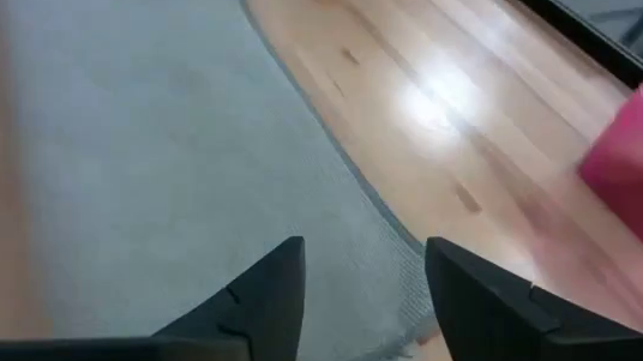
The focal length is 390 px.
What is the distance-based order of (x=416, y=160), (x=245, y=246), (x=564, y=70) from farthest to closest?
(x=564, y=70) → (x=416, y=160) → (x=245, y=246)

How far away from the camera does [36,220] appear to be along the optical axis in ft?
0.555

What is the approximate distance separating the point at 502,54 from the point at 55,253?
0.369m

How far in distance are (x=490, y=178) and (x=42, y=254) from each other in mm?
242

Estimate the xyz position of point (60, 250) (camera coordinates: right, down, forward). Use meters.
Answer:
(-0.107, 0.029, 0.163)

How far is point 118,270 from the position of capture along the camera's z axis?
0.163m

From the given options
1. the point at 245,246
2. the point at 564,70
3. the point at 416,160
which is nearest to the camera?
the point at 245,246

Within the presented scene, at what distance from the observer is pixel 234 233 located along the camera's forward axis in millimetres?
185

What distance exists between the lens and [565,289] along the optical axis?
206 millimetres

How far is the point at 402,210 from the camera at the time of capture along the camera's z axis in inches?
8.51

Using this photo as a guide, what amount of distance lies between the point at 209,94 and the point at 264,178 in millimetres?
71

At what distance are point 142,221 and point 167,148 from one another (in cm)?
4.6

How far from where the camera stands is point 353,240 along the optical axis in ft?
0.647

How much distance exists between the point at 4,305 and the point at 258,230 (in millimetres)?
99

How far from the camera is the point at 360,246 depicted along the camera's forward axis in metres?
0.196

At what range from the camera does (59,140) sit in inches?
7.75

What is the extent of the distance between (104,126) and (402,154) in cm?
16.8

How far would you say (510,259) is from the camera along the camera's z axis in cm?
21.1

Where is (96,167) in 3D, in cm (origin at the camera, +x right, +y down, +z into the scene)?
(-10.8, -0.6, 19.2)

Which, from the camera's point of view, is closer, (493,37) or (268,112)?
(268,112)

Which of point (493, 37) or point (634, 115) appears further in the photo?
point (493, 37)

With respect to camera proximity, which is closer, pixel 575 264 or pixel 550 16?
pixel 575 264

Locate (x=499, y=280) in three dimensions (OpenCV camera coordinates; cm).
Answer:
(3.6, 2.0, 7.6)
